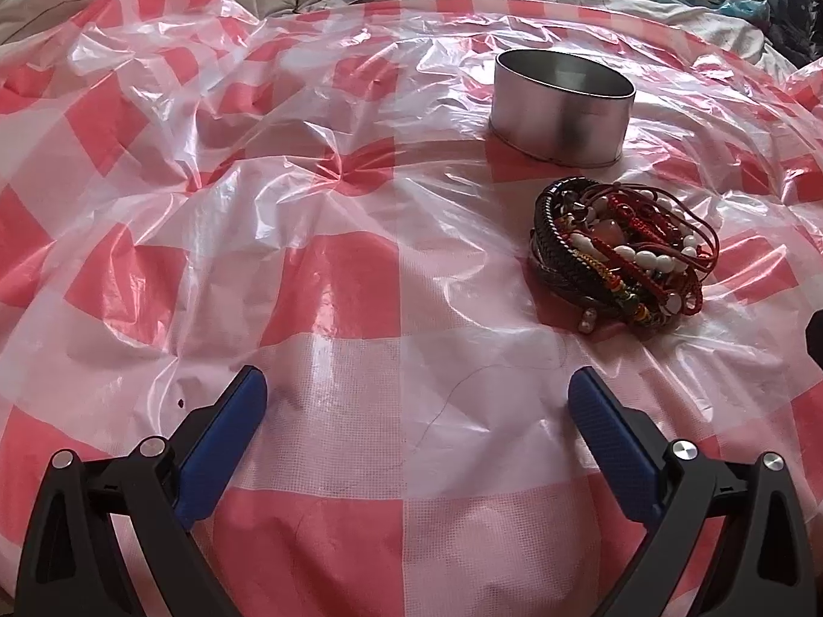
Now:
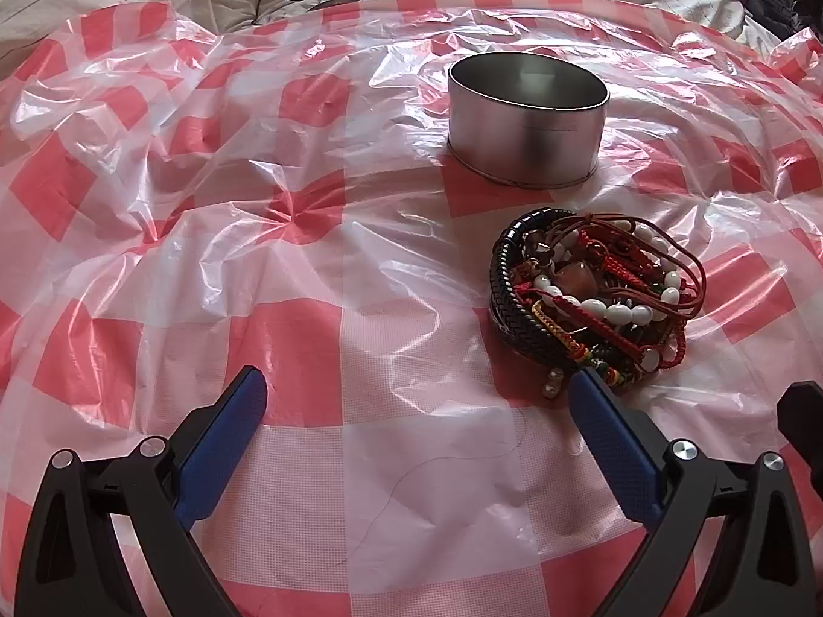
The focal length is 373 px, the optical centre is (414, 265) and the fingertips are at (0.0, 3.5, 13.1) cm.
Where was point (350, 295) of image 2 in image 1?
[404, 234]
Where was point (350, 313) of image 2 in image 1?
[405, 247]
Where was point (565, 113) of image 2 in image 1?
[599, 99]
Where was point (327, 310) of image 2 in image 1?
[384, 241]
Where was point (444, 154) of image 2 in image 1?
[486, 131]
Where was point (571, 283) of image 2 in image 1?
[604, 235]
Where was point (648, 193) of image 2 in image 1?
[667, 180]
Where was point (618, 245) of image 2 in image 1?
[642, 211]
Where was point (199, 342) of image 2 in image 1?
[249, 270]
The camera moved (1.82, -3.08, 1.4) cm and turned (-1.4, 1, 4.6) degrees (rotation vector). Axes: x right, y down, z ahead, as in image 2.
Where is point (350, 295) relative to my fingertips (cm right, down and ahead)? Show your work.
Same point in image 1: (404, 234)
Lens distortion: small
Without the rotation = (404, 234) rotated by (1.4, -1, -4.6) degrees = (395, 226)
Disparity in y = 226 − 295 = -69 px
Pixels from centre = 226 − 265 = -39 px
Depth = (focal length × move down − pixels from centre × move ahead) / disparity = (373 × (-3.08) − (-39) × 1.4) / (-69) = (-1148.84 − (-54.6)) / (-69) = -1094.24 / (-69) = 15.9 cm
Right of the camera = (x − centre x) × depth / focal length = (350 − 414) × 15.9 / 373 = -2.7 cm
Down from the camera = (y − centre y) × depth / focal length = (295 − 265) × 15.9 / 373 = 1.3 cm
Offset = (right, down, depth) − fingertips = (-2.7, 1.3, 15.9) − (0.0, 3.5, 13.1) = (-2.7, -2.2, 2.8) cm
Between the fingers? no
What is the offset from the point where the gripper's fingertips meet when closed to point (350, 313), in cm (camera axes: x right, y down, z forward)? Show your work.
Same point in image 1: (405, 247)
Lens distortion: small
Without the rotation = (405, 247) rotated by (1.4, -1, -4.6) degrees = (397, 239)
Disparity in y = 239 − 313 = -74 px
Pixels from centre = 239 − 265 = -26 px
Depth = (focal length × move down − pixels from centre × move ahead) / disparity = (373 × (-3.08) − (-26) × 1.4) / (-74) = (-1148.84 − (-36.4)) / (-74) = -1112.44 / (-74) = 15.0 cm
Right of the camera = (x − centre x) × depth / focal length = (350 − 414) × 15.0 / 373 = -2.6 cm
Down from the camera = (y − centre y) × depth / focal length = (313 − 265) × 15.0 / 373 = 1.9 cm
Offset = (right, down, depth) − fingertips = (-2.6, 1.9, 15.0) − (0.0, 3.5, 13.1) = (-2.6, -1.6, 1.9) cm
Between the fingers? no
